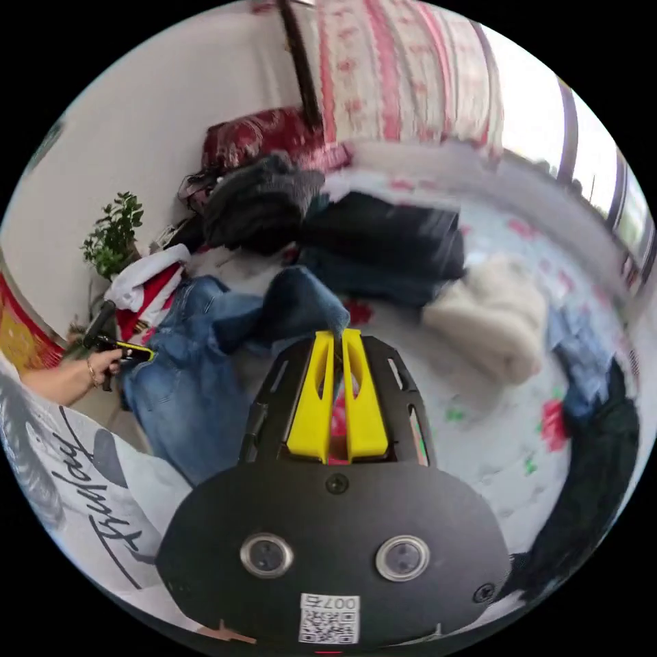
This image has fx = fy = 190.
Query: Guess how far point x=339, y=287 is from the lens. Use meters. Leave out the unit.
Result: 0.430
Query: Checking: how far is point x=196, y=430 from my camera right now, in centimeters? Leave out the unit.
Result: 28.0
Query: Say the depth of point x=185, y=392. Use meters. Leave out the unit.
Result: 0.321
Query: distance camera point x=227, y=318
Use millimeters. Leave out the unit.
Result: 354
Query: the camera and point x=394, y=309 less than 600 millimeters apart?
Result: Yes
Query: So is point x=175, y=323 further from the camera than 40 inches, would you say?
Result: No
